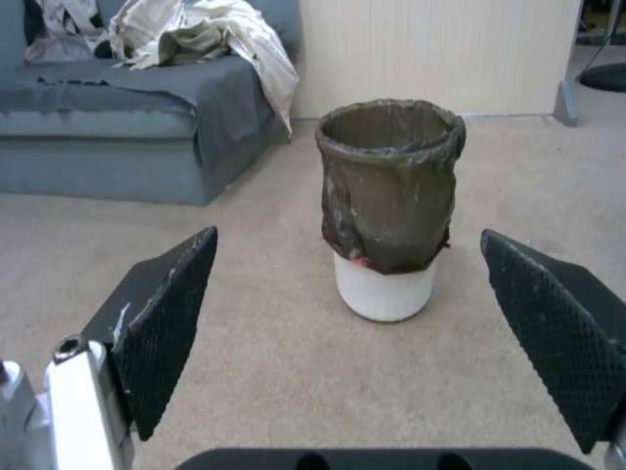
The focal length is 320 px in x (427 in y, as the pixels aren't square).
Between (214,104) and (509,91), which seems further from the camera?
(509,91)

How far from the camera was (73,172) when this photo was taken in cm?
103.7

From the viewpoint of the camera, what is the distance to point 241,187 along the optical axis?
1.029 metres

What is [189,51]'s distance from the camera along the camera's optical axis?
3.559ft

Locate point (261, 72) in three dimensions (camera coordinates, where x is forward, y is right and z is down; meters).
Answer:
(1.101, -0.178, -0.427)

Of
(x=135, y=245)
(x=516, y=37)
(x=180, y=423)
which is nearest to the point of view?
(x=180, y=423)

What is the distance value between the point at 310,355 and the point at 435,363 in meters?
0.190

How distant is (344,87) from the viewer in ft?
4.685

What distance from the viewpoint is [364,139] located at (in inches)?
24.81

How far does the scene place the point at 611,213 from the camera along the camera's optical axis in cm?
74.4

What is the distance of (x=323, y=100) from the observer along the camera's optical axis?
57.84 inches

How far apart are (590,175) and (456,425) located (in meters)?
0.827

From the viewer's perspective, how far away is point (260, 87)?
1.116 m

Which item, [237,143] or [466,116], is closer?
[237,143]

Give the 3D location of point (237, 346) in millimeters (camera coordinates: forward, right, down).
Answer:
(541, -128, 137)

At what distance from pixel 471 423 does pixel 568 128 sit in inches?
46.24

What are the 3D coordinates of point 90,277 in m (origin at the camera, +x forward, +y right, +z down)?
(0.722, -0.507, 0.067)

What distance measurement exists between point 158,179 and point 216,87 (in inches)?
10.65

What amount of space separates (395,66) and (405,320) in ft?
3.462

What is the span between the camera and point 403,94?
139.1 centimetres

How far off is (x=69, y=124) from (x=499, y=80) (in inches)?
60.90

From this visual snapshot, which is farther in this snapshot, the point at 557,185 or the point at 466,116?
the point at 466,116

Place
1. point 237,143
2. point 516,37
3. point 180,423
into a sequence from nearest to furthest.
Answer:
1. point 180,423
2. point 237,143
3. point 516,37
